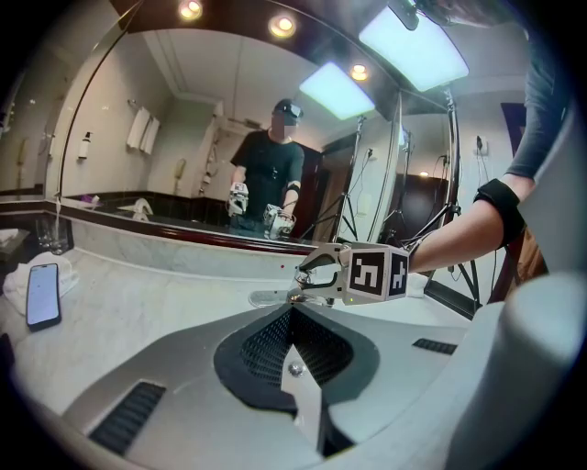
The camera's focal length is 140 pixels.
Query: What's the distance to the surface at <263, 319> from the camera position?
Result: About 81 mm from the camera.
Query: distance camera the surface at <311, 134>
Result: The camera is 1657 mm from the surface at <311, 134>.
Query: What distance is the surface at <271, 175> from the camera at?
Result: The depth is 981 mm.
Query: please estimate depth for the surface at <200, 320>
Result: Depth: 219 mm.
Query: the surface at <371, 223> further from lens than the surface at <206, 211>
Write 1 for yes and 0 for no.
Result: 0
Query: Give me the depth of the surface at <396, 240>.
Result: 778 mm or so.
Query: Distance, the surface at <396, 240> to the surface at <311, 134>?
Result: Just about 1721 mm.
